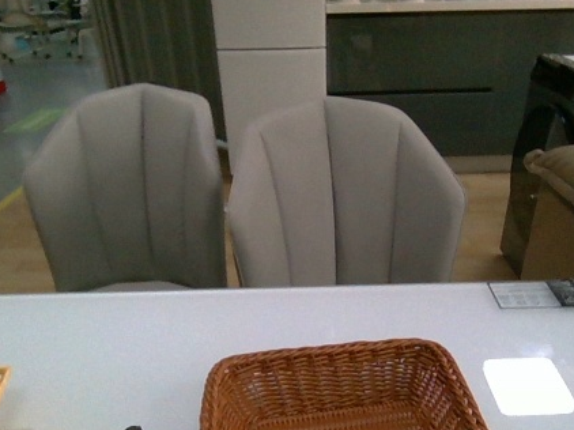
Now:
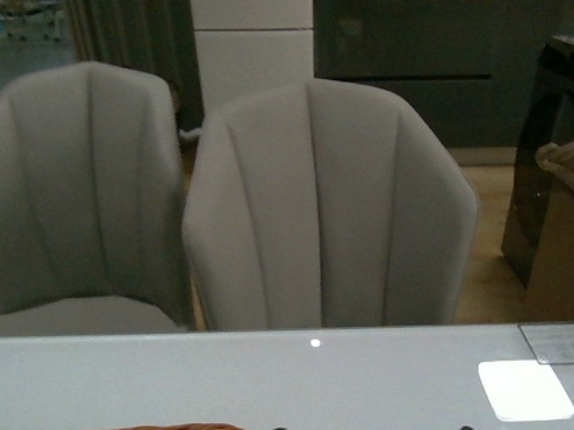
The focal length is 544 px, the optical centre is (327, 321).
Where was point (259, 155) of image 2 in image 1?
[285, 160]
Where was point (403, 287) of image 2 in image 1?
[404, 269]
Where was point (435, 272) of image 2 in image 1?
[430, 255]
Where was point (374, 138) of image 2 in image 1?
[379, 145]
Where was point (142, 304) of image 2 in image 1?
[182, 287]
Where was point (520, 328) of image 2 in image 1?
[489, 285]
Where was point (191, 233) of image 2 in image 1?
[233, 222]
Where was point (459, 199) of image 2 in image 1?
[448, 194]
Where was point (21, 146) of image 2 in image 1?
[86, 154]
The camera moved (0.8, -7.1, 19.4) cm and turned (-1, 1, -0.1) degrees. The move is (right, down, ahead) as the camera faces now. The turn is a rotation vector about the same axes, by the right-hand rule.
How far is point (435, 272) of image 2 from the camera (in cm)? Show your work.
Same point in image 1: (430, 255)
Lens distortion: small
With the camera's turn undone = (430, 255) rotated by (1, -1, 0.1) degrees = (421, 246)
Disparity in y = 246 − 272 = -26 px
Pixels from centre = 246 − 321 = -75 px
Depth = (focal length × move down − pixels from centre × move ahead) ÷ disparity = (544 × (-7.1) − (-75) × 19.4) ÷ (-26) = (-3862.4 − (-1455)) ÷ (-26) = -2407.4 ÷ (-26) = 92.6 cm
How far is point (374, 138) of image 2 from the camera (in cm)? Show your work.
Same point in image 1: (379, 145)
Lens distortion: small
With the camera's turn undone = (379, 145) rotated by (1, -1, 0.1) degrees = (370, 135)
Disparity in x = 370 − 374 = -4 px, too small to triangulate
Depth by eye ≈ 88.0 cm
